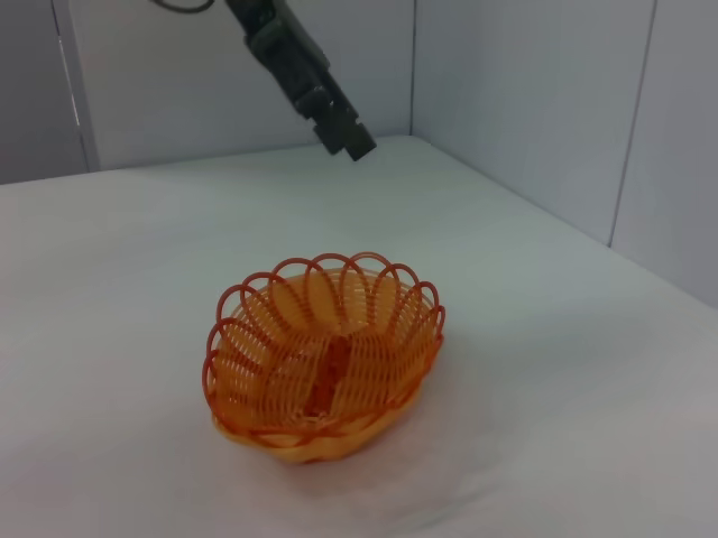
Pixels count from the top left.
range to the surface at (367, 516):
31.8 cm
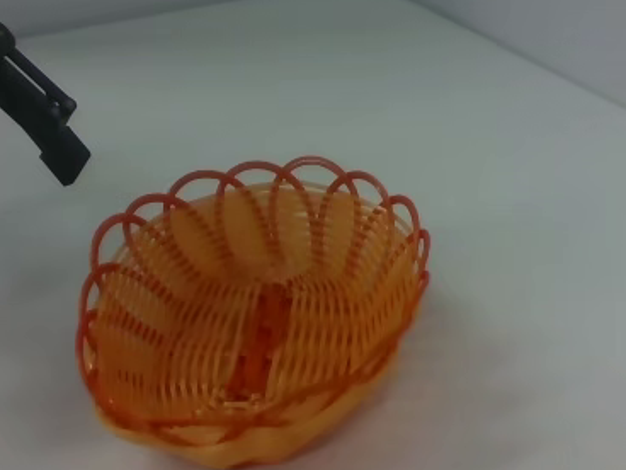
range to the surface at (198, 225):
41.5 cm
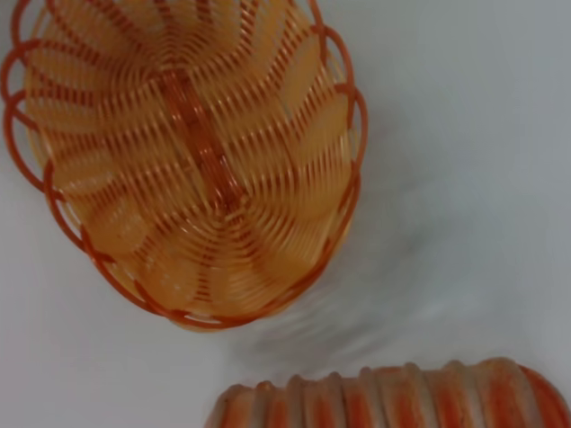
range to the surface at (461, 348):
22.2 cm
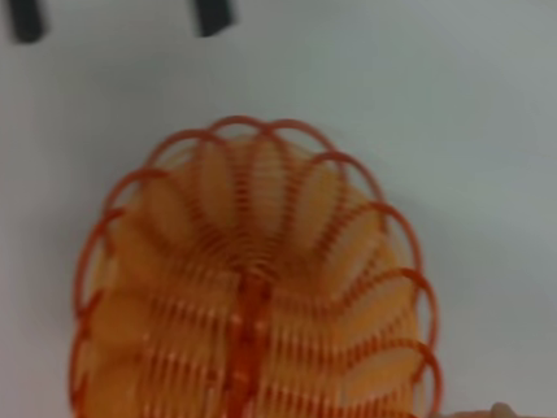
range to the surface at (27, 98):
34.5 cm
